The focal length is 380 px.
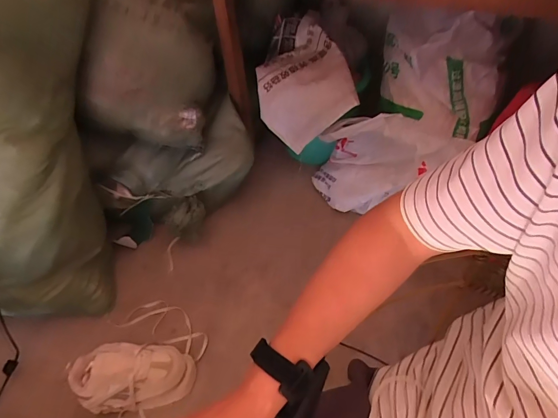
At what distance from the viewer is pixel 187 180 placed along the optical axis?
118.8cm

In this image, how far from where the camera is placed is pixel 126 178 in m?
1.150

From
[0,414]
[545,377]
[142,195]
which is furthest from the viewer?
[142,195]

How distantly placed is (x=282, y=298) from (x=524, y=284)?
0.797 m

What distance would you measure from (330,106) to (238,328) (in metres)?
0.660

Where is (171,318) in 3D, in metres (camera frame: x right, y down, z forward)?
(-0.295, 0.299, 1.048)

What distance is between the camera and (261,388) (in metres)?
0.356

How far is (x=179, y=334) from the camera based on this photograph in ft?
3.454

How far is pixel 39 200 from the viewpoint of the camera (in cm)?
78.7

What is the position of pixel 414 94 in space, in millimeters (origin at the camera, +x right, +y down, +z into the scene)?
(364, -309, 1019)

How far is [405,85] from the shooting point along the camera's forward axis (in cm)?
100.8

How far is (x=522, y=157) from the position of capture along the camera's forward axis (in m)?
0.275

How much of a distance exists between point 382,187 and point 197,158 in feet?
1.860

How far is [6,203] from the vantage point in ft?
2.445

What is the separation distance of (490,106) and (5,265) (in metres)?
1.194

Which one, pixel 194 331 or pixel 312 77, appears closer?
pixel 194 331

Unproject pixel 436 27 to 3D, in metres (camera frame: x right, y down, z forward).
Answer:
(0.338, -0.392, 0.814)

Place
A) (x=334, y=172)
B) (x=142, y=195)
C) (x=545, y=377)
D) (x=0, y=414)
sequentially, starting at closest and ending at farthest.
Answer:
(x=545, y=377)
(x=0, y=414)
(x=142, y=195)
(x=334, y=172)

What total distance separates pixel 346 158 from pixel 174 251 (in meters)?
0.649

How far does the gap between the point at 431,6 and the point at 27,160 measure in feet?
2.769

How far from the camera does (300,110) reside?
3.822 feet

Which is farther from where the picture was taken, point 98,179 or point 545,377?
point 98,179
